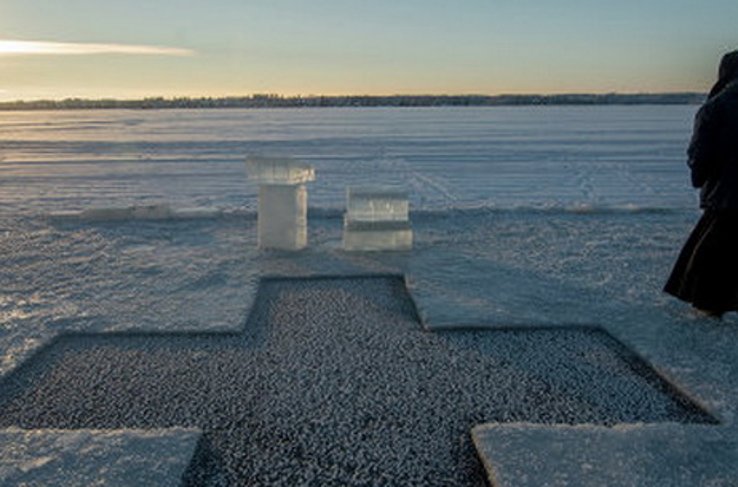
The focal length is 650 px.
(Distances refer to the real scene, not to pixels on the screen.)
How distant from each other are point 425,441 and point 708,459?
1.14 metres

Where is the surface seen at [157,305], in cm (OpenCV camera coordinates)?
(-155, 46, 468)

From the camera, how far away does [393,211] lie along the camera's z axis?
6.50 meters

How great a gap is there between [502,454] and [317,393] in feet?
3.47

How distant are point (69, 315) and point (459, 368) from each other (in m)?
2.71

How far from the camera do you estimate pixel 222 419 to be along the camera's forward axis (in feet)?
9.88

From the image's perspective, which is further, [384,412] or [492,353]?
[492,353]

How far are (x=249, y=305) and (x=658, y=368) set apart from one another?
269cm

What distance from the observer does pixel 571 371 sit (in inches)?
143

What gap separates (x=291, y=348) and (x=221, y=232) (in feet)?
12.6

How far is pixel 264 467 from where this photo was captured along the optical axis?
2.59 meters

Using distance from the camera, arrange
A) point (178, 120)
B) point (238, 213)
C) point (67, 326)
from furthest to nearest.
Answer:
point (178, 120)
point (238, 213)
point (67, 326)

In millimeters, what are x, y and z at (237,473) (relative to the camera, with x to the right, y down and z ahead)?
(-530, 924, 2541)

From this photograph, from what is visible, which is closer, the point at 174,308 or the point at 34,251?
the point at 174,308

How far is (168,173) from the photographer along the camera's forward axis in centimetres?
1471

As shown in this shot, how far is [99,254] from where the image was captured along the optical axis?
6200 mm

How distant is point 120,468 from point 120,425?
0.49m

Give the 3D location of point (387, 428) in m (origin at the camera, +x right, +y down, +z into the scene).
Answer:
(0.08, 0.85, 2.92)

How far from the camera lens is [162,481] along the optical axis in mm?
2409

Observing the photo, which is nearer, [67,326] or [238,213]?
[67,326]

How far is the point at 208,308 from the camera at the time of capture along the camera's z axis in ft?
15.1

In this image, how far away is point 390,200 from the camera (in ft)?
21.2

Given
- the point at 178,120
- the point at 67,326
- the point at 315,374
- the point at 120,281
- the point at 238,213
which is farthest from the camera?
the point at 178,120
